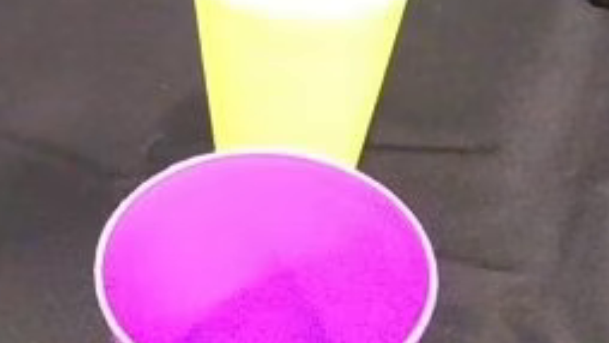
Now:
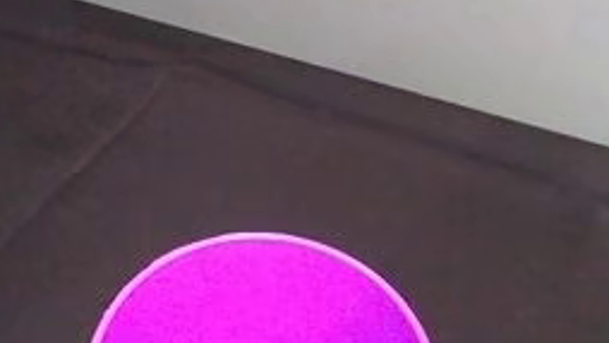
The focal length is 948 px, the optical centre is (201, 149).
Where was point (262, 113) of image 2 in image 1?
out of view
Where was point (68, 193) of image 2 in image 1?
out of view
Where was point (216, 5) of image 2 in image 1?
out of view
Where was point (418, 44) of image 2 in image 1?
out of view
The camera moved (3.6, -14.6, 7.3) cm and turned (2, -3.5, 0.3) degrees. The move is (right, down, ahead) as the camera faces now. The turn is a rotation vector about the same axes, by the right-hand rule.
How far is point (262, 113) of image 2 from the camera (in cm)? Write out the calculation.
Match in image 1: out of view, so can't triangulate
Depth by eye ≈ 47.5 cm
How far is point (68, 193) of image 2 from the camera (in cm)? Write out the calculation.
Match in image 1: out of view, so can't triangulate
Depth by eye ≈ 43.6 cm
